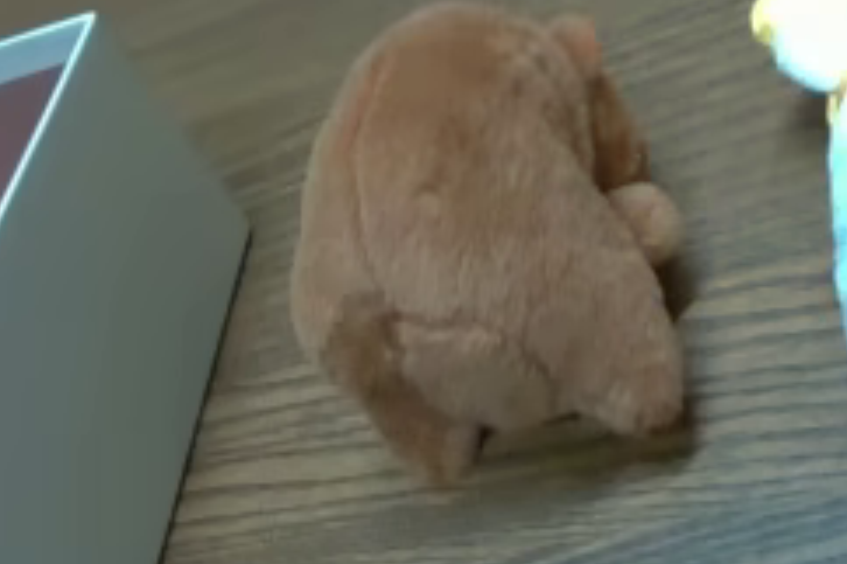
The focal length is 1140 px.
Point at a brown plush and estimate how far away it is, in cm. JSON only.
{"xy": [488, 239], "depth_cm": 23.3}
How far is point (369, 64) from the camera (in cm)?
25.9
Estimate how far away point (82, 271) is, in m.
0.286
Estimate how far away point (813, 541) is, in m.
0.240
